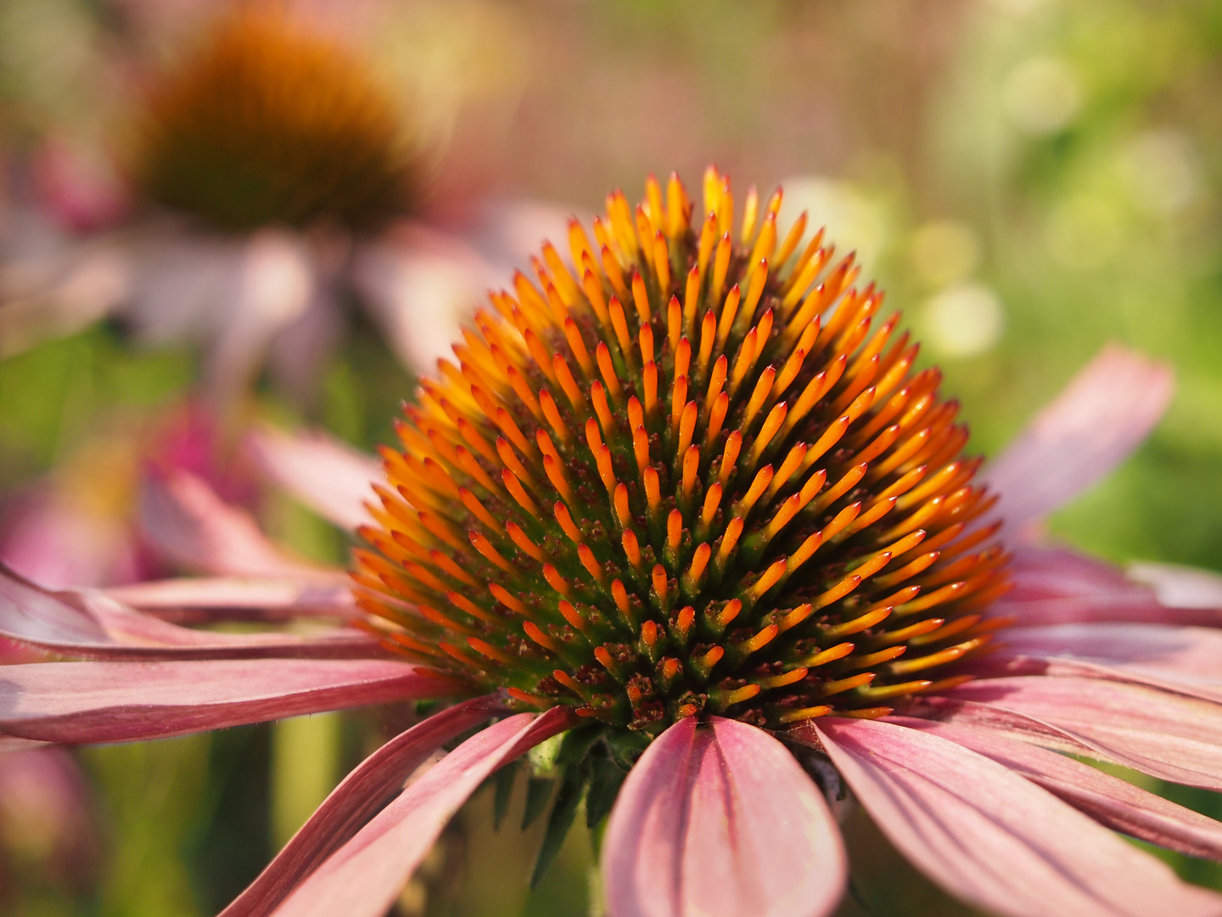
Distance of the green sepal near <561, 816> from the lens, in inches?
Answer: 3.0
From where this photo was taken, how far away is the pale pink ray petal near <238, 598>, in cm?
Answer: 9.5
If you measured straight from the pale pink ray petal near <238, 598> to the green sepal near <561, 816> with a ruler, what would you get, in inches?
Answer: 1.1
